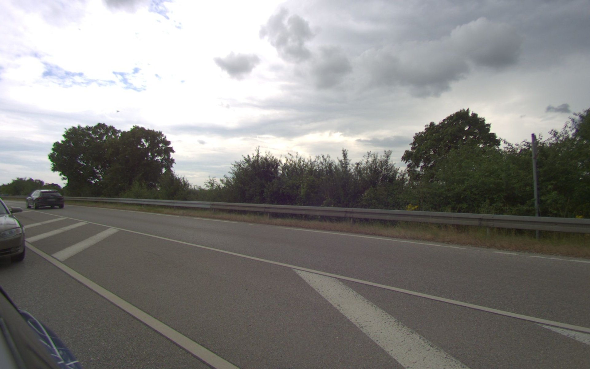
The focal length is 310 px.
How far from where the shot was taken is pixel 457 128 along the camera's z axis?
1111 inches

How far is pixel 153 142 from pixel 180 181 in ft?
48.9

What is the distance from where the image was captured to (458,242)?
7.69 metres

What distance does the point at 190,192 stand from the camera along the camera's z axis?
68.2 feet

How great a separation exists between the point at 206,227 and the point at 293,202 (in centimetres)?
471

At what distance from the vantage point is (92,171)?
1484 inches

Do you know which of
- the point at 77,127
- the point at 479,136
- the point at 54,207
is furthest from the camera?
the point at 77,127

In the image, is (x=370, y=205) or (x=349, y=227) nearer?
(x=349, y=227)

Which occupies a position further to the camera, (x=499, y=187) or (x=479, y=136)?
(x=479, y=136)

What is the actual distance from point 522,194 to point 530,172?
4.53 ft

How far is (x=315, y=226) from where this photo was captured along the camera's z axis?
35.4 feet

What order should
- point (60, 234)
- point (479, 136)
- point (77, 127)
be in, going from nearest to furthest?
point (60, 234) → point (479, 136) → point (77, 127)

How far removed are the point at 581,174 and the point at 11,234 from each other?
41.9 feet

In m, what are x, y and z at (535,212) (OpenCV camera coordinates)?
(6.68, 0.75, 8.36)

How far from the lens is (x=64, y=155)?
3695cm

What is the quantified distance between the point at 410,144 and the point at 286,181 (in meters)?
21.9

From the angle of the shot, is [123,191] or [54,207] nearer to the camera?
[54,207]

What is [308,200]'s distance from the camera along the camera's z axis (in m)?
13.4

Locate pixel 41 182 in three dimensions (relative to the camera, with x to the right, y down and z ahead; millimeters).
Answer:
(-61358, -299, 75440)

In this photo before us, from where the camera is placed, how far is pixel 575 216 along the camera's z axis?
7.78 meters

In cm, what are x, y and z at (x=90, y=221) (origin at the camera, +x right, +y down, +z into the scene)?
(-939, 172, 1442)

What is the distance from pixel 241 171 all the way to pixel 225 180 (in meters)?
1.21

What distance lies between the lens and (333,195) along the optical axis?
13.5m
